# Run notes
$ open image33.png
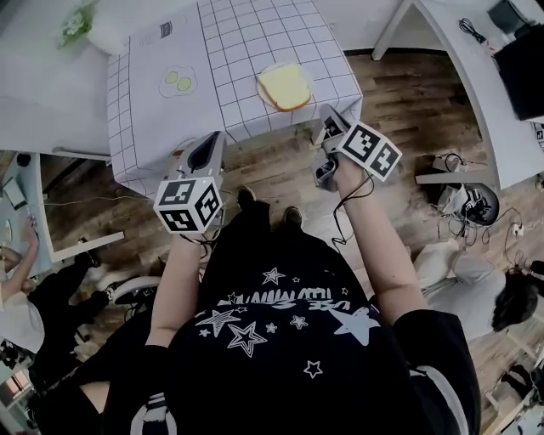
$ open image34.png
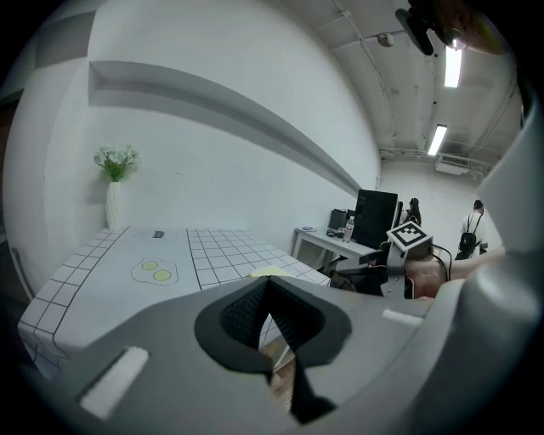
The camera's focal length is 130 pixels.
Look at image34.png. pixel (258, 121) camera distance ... 27.4 inches
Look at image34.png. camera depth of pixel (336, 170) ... 54.9 inches
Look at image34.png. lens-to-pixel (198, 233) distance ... 22.8 inches
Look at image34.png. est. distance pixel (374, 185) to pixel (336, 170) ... 94.0 inches
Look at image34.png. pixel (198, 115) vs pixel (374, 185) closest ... pixel (198, 115)
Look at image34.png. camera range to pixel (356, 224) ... 40.4 inches
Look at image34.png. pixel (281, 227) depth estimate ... 41.4 inches
